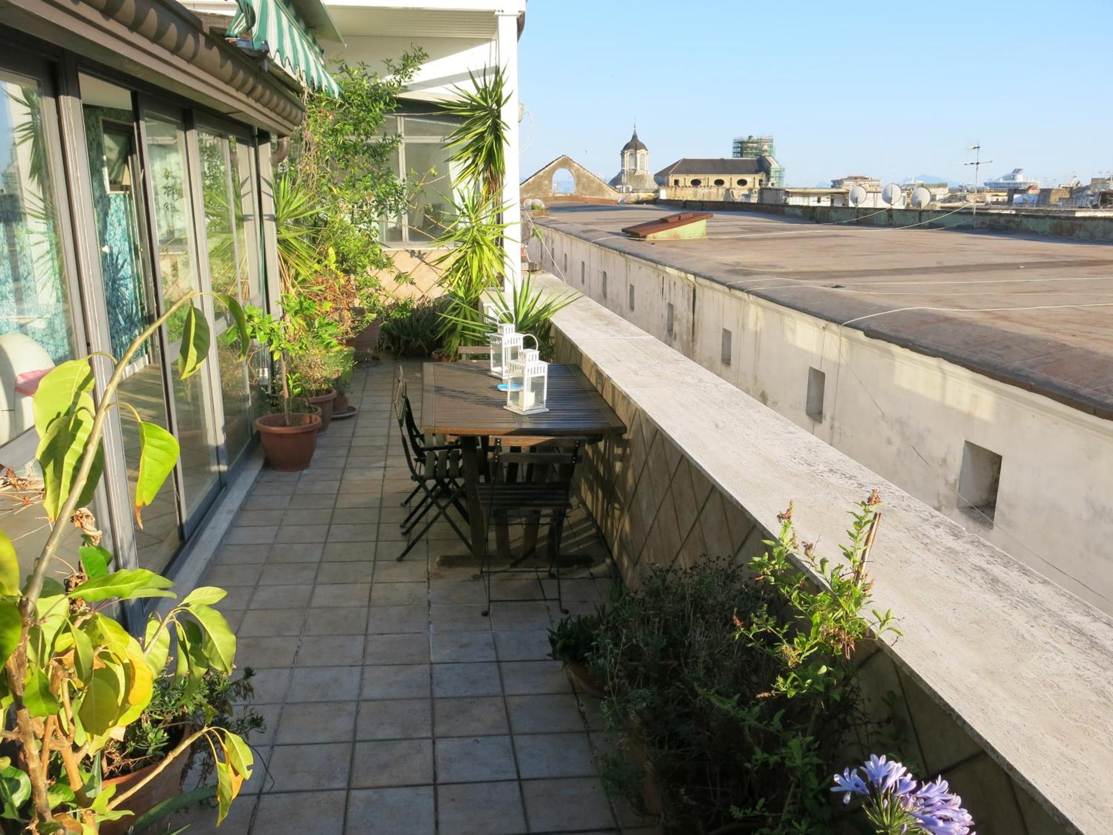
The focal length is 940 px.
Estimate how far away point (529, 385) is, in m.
4.47
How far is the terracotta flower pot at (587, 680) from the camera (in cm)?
343.0
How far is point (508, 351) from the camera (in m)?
5.11
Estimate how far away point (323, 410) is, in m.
7.11
